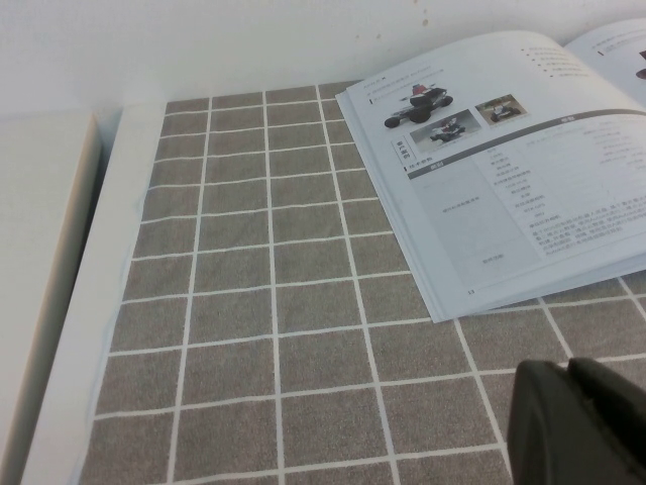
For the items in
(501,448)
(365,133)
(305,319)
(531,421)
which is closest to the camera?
(531,421)

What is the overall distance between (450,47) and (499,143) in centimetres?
15.8

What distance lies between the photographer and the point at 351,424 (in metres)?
0.290

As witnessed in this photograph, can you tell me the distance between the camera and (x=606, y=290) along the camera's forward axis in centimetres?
34.4

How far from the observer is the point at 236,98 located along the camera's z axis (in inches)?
22.22

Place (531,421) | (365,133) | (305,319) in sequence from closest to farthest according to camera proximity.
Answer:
(531,421)
(305,319)
(365,133)

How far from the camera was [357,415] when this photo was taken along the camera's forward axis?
0.963 feet

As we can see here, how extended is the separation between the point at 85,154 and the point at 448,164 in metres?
0.300

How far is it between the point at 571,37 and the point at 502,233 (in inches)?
12.40

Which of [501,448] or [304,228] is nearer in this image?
[501,448]

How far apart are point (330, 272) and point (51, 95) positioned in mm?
341

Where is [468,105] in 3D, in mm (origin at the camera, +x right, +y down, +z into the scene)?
(114, -111, 468)

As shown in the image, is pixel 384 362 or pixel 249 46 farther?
pixel 249 46

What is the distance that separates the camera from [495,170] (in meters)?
0.405

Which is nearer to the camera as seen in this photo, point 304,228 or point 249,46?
point 304,228

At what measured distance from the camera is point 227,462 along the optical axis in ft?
0.919

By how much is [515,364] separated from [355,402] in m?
0.084

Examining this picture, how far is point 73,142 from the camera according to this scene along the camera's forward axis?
52.3cm

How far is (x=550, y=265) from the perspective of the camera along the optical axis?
0.339m

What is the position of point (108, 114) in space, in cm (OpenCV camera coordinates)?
(-19.6, -12.6, 57.1)

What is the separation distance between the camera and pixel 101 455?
289 millimetres

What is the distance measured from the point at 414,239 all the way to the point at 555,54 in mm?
240

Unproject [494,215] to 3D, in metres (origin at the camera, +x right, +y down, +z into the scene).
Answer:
(0.108, -0.021, 0.377)
